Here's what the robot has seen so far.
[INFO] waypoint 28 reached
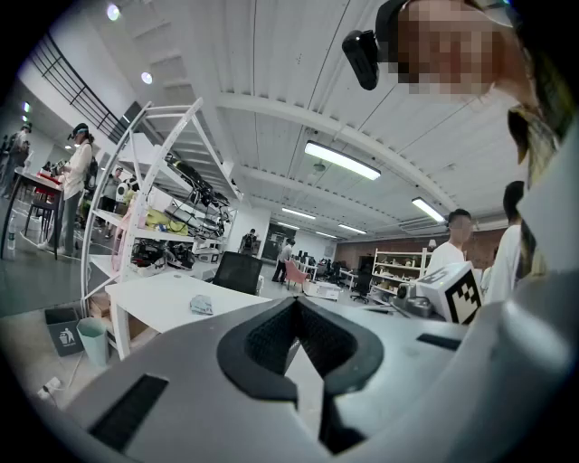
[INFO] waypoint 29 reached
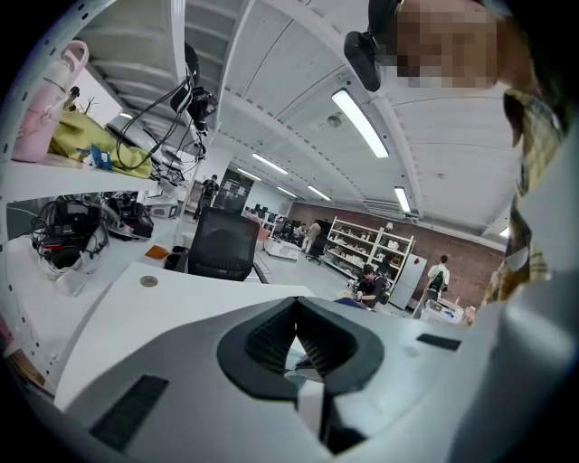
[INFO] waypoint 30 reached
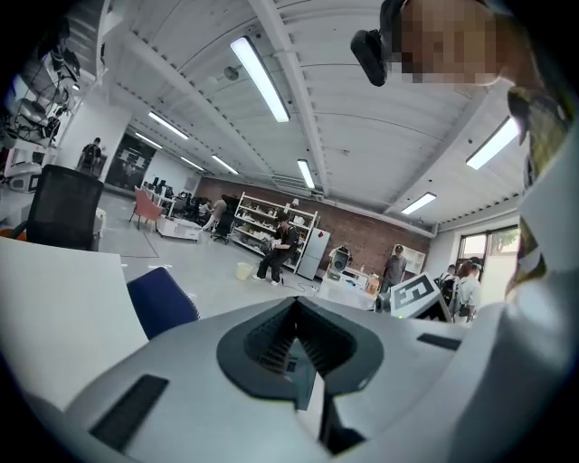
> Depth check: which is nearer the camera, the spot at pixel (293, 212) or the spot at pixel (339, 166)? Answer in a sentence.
Of the spot at pixel (339, 166) and the spot at pixel (293, 212), the one nearer the lens is the spot at pixel (339, 166).
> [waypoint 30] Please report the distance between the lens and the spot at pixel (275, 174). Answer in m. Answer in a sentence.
The spot at pixel (275, 174) appears at a camera distance of 4.46 metres.
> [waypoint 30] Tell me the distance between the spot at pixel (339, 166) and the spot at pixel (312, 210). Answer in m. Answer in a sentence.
In the real scene, the spot at pixel (339, 166) and the spot at pixel (312, 210) are separated by 1.89 metres, point to point.
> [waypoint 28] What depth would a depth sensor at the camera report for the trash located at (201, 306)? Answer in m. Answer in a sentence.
The distance from the camera to the trash located at (201, 306) comes out to 0.55 metres.
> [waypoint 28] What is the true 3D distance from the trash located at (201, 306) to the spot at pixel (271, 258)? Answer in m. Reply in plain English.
Straight-line distance, the trash located at (201, 306) to the spot at pixel (271, 258): 5.09 metres.
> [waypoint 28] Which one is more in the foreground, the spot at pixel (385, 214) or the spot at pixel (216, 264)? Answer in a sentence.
Of the spot at pixel (385, 214) and the spot at pixel (216, 264), the camera is closer to the spot at pixel (216, 264).
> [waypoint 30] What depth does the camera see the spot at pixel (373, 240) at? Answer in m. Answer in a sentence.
Looking through the camera, the spot at pixel (373, 240) is about 3.89 metres away.
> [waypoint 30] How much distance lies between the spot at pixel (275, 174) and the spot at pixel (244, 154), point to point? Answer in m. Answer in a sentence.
The real-world distance between the spot at pixel (275, 174) and the spot at pixel (244, 154) is approximately 1.22 metres.
